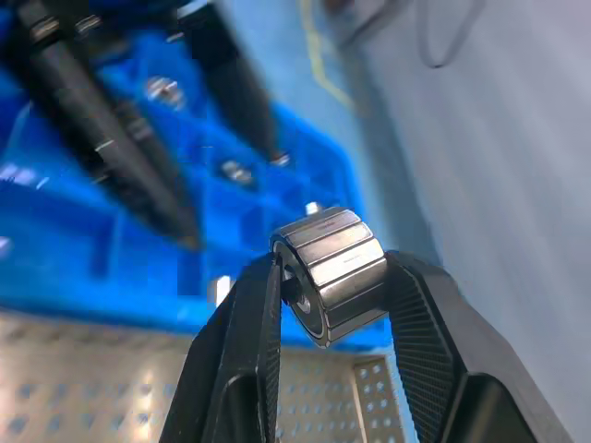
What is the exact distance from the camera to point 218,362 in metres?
0.06

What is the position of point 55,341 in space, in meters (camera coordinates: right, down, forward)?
(-0.123, 0.063, 0.189)

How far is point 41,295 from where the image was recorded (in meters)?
0.15

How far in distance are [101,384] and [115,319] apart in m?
0.05

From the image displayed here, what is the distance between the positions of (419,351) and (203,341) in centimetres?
4.3

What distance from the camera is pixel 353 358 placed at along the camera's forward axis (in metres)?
0.35

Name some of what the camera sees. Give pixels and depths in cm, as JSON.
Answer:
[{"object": "roller", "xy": [330, 271], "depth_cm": 8.7}]

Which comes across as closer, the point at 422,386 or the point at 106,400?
the point at 422,386

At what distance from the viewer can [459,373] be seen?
60mm

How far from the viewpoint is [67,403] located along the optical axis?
18.4cm

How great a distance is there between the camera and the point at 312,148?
0.39m

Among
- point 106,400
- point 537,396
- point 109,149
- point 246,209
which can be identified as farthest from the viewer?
point 246,209

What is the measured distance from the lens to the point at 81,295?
162 millimetres

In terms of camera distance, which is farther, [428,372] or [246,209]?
[246,209]

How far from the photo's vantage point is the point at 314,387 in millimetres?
304

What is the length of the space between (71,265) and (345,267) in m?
0.18

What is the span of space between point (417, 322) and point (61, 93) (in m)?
0.11

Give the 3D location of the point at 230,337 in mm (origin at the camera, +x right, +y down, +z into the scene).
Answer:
(-11, 21, 66)
